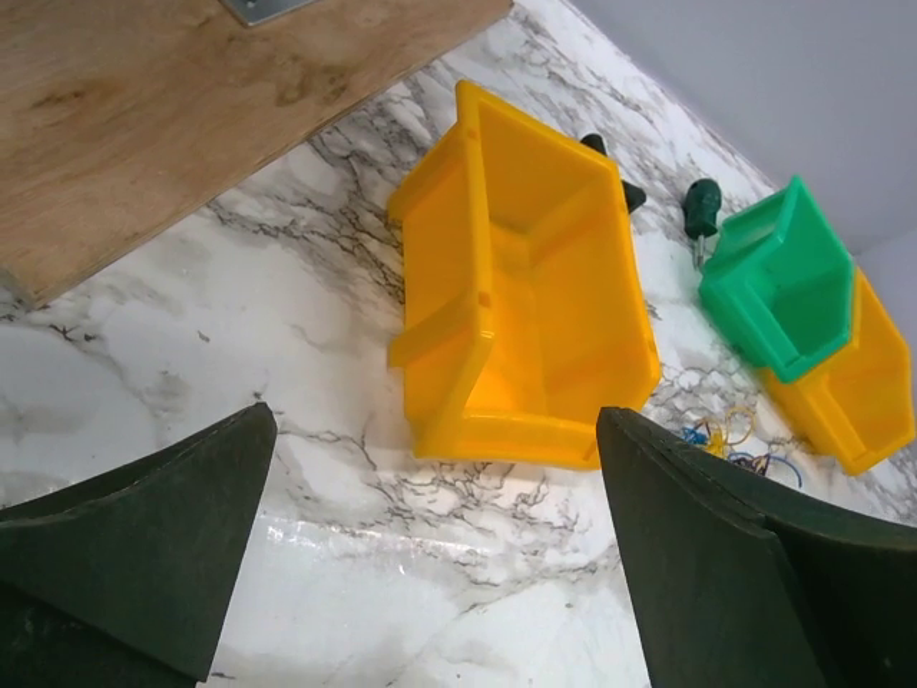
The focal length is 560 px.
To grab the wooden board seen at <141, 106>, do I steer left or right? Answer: Left.
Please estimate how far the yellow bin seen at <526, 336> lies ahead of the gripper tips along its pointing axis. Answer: 15.2 cm.
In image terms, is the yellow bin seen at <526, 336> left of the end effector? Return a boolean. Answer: False
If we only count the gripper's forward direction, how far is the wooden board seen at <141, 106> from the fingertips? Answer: 15.4 cm.
